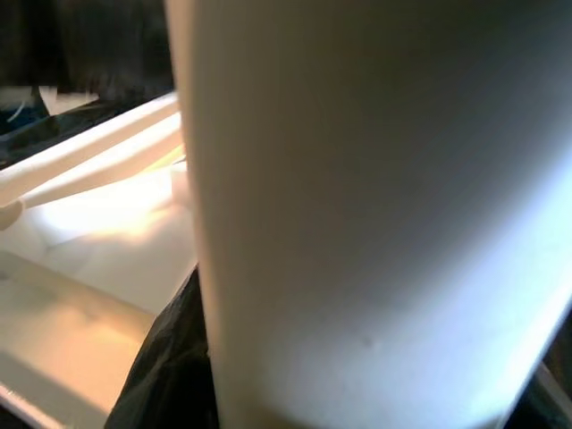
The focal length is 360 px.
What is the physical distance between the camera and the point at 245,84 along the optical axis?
45 millimetres

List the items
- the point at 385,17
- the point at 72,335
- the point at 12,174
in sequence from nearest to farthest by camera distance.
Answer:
the point at 385,17 < the point at 72,335 < the point at 12,174

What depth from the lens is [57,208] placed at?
255mm

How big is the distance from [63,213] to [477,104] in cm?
28.0

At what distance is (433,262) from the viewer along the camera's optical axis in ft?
0.16

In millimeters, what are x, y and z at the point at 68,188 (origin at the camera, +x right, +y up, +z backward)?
(-174, 17, -287)

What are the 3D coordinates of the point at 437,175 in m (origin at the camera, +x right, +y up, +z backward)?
(0.019, 0.004, -0.046)

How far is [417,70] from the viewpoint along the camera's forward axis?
0.04 metres

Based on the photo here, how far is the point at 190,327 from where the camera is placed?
64 millimetres

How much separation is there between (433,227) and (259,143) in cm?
2.6

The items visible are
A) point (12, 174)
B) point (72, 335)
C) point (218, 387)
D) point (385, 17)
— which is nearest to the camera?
point (385, 17)

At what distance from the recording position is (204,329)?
0.06m

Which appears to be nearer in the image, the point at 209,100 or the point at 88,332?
the point at 209,100

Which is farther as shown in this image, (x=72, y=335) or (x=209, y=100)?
(x=72, y=335)

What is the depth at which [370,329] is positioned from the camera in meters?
0.06

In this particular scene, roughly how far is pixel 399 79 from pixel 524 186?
21 millimetres

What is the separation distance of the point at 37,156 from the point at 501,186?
32.5 cm

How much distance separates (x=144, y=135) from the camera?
14.13 inches

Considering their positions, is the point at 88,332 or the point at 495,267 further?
the point at 88,332

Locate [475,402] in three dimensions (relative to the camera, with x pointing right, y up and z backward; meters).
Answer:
(0.030, -0.031, -0.057)

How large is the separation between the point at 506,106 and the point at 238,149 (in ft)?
0.11

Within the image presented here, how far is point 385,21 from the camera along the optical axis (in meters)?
0.04
